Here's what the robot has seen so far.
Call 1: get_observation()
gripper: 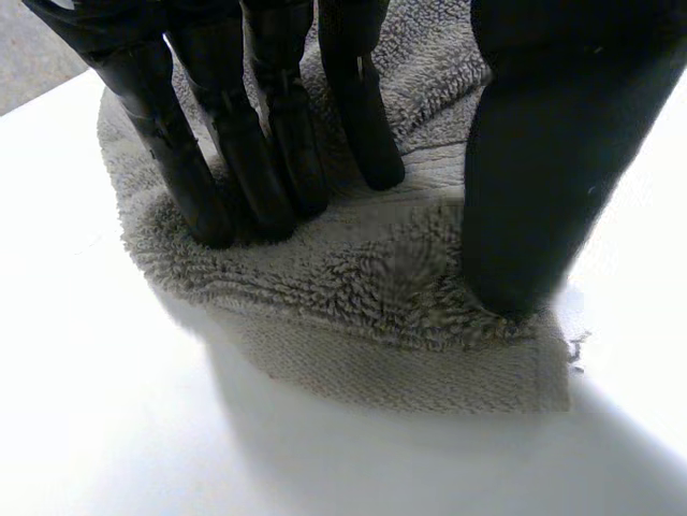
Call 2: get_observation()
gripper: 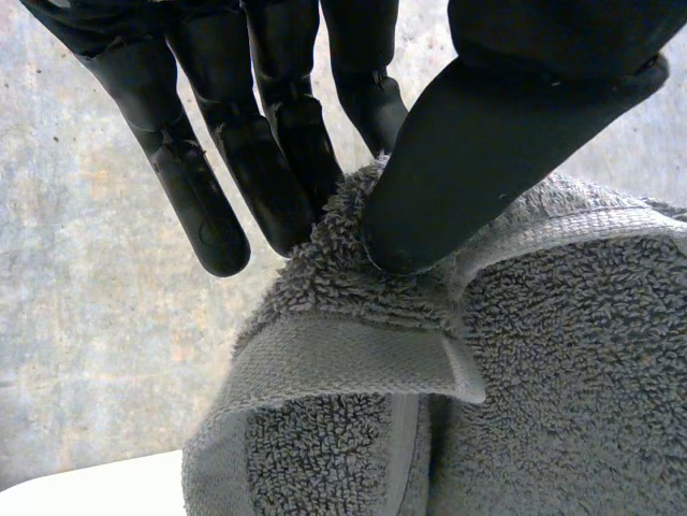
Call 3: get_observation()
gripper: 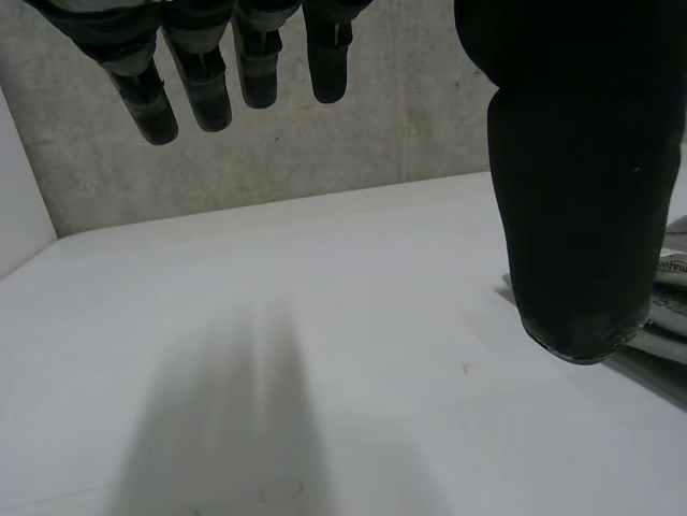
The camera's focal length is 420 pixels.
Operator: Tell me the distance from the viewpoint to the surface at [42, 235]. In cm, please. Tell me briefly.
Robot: Looks like 59.7cm.
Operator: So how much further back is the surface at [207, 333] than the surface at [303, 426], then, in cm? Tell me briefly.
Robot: 9.8cm.
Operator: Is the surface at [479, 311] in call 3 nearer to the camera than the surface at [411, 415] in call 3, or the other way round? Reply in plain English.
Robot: The surface at [411, 415] in call 3, by the look of it.
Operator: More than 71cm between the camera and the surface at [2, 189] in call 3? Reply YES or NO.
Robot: NO.
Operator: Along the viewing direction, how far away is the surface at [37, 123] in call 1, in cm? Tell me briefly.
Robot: Around 47.9cm.
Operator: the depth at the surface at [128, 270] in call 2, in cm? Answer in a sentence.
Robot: Its depth is about 61.2cm.
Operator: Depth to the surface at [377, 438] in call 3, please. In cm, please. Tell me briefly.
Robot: Depth: 20.0cm.
